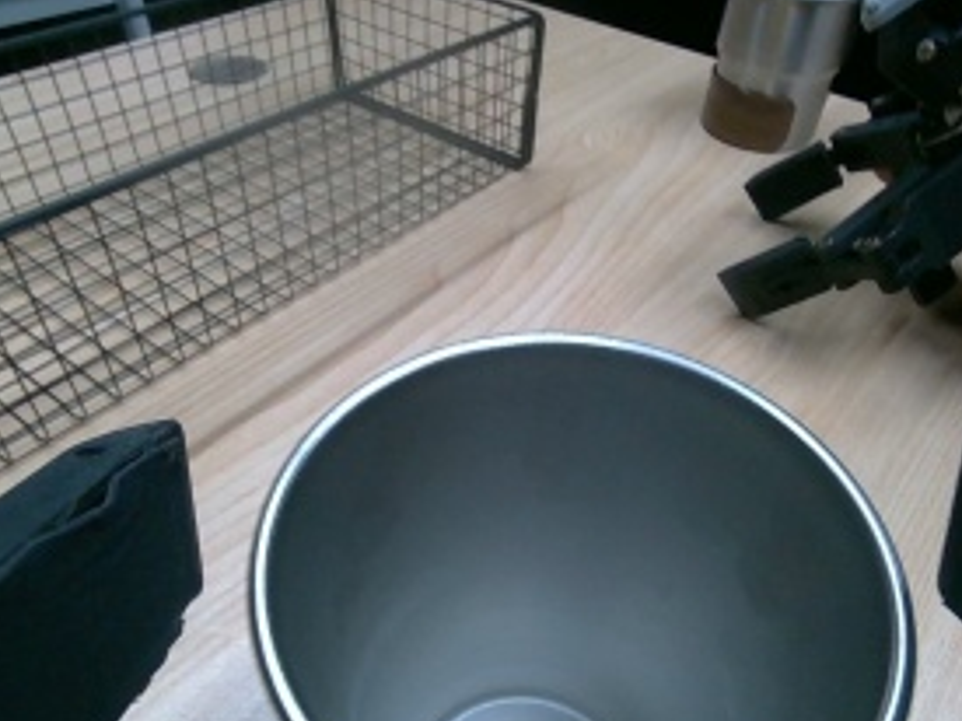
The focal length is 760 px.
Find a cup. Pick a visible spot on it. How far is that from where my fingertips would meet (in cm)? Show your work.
Where the fingertips would meet: pixel (558, 446), depth ≈ 11.2 cm
Cup: pixel (571, 575), depth ≈ 16.0 cm
Forward = object depth − fingertip depth = 16.0 − 11.2 = 4.8 cm
Right of the fingertips ≈ 0.7 cm
Down from the fingertips ≈ 3.0 cm
Straight-line distance = √(forward² + right² + down²) = √(4.8² + 0.7² + 3.0²) = 5.7 cm
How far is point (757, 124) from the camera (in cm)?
42.2
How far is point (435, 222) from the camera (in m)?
0.36
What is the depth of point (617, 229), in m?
0.37
